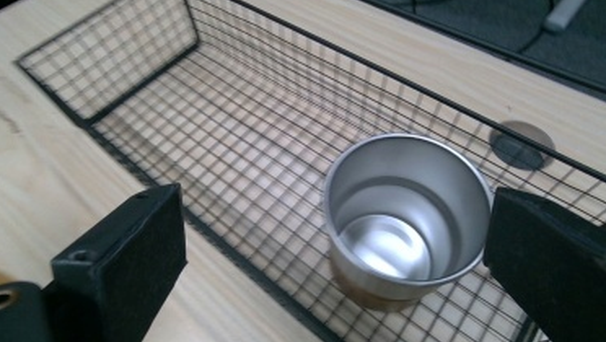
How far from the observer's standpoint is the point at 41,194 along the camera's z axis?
0.279 meters

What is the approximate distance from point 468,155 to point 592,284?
0.233 m

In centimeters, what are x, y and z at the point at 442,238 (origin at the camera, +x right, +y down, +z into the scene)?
(8.4, 4.1, 21.4)

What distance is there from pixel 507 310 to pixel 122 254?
0.756 ft

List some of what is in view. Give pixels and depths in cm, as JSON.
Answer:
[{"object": "steel cup", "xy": [404, 215], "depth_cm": 23.3}]

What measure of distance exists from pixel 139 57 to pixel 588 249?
394 mm

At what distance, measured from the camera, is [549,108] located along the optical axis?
0.300 metres

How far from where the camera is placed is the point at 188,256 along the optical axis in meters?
0.245

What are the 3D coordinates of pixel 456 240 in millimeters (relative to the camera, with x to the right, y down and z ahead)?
(86, 39, 198)

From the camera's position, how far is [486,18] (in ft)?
4.584

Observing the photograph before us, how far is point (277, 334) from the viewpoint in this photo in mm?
215

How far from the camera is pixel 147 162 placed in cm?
29.0

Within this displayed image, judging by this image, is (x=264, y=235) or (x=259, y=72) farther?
(x=259, y=72)

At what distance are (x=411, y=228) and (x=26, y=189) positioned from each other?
0.300m

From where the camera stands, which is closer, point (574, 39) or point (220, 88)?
point (220, 88)

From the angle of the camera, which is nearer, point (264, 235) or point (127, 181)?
point (264, 235)

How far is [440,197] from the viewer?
0.668 ft

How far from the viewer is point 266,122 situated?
0.304 m
